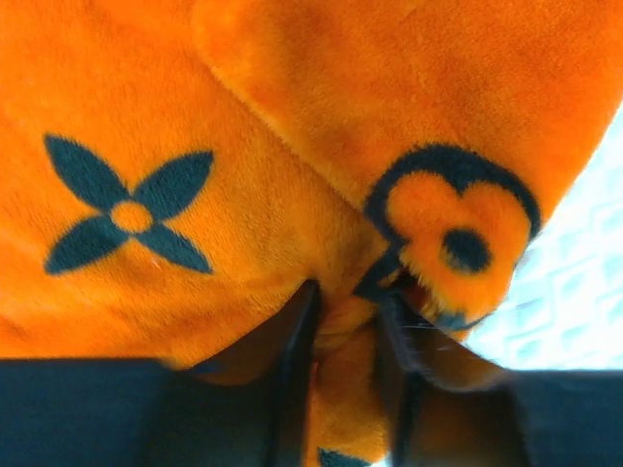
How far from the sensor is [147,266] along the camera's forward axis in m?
0.135

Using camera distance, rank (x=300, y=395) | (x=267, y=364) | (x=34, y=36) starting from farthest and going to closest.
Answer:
(x=34, y=36) > (x=300, y=395) > (x=267, y=364)

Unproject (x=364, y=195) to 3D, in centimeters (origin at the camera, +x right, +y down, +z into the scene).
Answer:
(1.5, -1.0, 11.4)

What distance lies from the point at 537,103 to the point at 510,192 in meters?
0.024

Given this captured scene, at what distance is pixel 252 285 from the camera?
0.133 m

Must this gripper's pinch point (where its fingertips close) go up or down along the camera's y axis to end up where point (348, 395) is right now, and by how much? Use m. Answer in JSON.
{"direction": "down", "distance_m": 0.030}

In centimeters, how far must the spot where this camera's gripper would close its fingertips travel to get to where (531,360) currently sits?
7.4

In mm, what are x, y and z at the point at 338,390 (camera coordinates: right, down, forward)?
(8, 48, 128)

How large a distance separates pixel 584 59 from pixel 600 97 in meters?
0.011

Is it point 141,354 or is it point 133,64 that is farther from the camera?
point 141,354

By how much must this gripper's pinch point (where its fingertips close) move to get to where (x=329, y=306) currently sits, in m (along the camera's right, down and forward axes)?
(-0.007, 0.003, -0.020)

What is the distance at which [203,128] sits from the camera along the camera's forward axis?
12.2 cm

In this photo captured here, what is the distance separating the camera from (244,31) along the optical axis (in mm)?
110

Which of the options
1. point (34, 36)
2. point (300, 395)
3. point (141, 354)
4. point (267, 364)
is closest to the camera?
point (267, 364)

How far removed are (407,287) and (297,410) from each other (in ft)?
0.156

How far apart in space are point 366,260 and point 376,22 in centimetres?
6.5

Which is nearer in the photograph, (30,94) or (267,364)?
(267,364)

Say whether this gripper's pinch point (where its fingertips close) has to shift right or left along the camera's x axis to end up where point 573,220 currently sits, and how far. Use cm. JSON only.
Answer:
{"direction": "right", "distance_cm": 7.4}

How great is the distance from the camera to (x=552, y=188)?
11.0 cm

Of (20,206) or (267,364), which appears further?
(20,206)

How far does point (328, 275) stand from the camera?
0.419 ft

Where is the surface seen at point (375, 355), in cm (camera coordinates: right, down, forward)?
(2.0, 3.7, 12.8)

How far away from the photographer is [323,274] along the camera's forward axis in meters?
0.128

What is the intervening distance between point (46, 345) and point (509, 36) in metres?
0.172

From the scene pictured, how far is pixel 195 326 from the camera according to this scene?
0.139 metres

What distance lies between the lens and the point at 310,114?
114 millimetres

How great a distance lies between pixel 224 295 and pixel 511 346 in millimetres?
104
